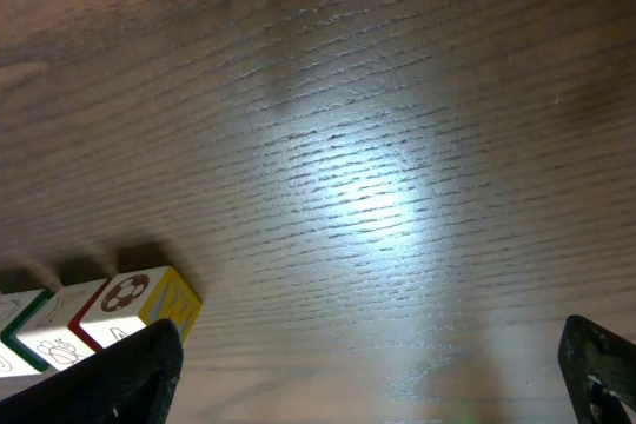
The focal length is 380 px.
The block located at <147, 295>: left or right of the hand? left
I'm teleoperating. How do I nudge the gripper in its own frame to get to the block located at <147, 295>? left 91 mm, down 28 mm and forward 59 mm
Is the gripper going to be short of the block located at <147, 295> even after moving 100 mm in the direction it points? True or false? false
